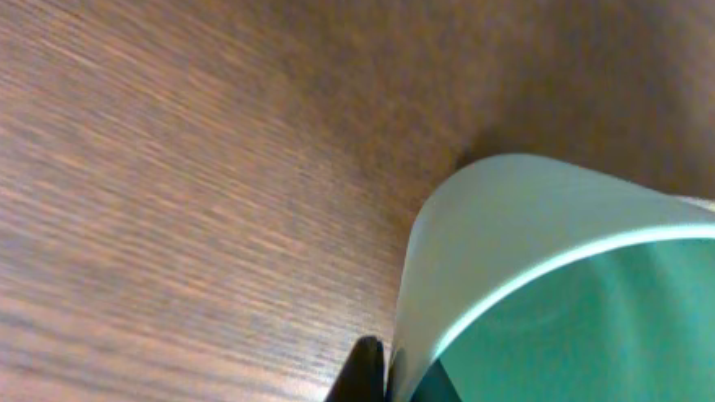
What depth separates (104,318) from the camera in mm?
150

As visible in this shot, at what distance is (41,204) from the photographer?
0.139 metres

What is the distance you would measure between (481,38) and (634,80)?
0.057 meters

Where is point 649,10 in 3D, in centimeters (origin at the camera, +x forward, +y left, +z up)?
(15.8, -9.3, 6.0)

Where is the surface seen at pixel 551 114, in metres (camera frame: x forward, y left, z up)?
(0.161, -0.061, 0.027)

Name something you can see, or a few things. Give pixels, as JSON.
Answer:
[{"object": "green cup", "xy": [641, 323]}]

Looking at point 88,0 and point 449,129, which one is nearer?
point 88,0

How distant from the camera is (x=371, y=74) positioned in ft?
0.480

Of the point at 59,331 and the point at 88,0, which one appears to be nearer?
the point at 88,0

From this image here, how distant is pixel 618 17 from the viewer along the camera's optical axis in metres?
0.156

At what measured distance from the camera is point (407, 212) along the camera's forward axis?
0.160 meters

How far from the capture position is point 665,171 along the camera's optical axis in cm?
17.6

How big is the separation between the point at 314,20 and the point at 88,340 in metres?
0.106

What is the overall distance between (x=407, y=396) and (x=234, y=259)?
0.090 meters

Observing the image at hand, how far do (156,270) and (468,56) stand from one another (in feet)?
0.349

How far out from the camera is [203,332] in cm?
15.7

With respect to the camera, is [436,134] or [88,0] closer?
[88,0]

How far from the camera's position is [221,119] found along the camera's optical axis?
0.142 m
